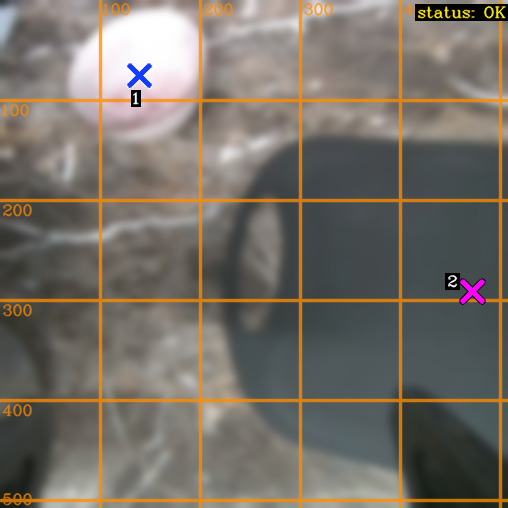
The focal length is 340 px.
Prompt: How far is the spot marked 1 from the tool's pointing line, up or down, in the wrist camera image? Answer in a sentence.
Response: In the wrist view, the vertical jog that puts the tool tip in line with the spot marked 1 is 5.7 centimeters up.

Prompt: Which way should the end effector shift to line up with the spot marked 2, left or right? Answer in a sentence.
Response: With respect to the fingers, the spot marked 2 is located on the right.

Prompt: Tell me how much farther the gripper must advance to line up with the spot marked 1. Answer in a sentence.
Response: Projected onto the approach axis, the distance from the fingertips to the spot marked 1 comes to 27.5 centimeters.

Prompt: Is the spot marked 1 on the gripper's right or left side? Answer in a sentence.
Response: Horizontally, the spot marked 1 is offset from the gripper to the left.

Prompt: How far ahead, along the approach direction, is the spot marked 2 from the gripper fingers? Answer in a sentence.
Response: Along where the gripper points, the separation between its tips and the spot marked 2 is 11.6 centimeters.

